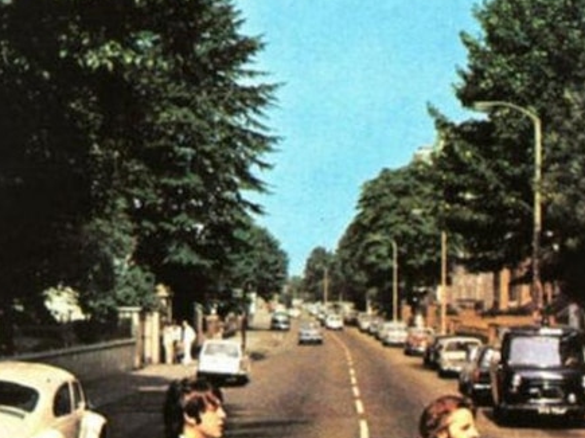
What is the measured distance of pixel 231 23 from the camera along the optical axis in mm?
52656

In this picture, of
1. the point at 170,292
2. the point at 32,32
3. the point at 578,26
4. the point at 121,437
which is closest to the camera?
the point at 32,32

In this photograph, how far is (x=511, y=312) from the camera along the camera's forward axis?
77.7 m

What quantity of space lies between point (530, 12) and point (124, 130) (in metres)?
26.8

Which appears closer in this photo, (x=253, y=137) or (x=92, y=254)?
(x=92, y=254)

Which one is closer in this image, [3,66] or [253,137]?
[3,66]

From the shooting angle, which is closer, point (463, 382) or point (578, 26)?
point (463, 382)

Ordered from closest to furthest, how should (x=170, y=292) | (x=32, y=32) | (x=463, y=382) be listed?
(x=32, y=32) < (x=463, y=382) < (x=170, y=292)

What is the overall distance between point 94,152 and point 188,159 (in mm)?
26419

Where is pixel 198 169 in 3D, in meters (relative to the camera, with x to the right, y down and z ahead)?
(-3.71, -1.94, 51.95)

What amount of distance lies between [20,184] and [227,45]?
96.4ft

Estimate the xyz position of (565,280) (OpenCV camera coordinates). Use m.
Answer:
(9.71, 2.18, 46.37)

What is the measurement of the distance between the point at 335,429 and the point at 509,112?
23941mm

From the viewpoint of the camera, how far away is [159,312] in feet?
195

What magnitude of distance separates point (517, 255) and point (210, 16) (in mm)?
27820

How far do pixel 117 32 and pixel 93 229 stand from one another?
76.3 feet

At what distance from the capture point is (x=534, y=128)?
4677 cm

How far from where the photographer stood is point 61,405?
718 inches

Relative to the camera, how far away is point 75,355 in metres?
41.4

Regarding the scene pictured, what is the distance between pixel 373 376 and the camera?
48105 mm

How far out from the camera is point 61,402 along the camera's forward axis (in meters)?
18.3

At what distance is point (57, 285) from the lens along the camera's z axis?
137 feet

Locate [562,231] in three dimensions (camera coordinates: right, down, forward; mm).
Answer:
(9172, 435, 44207)
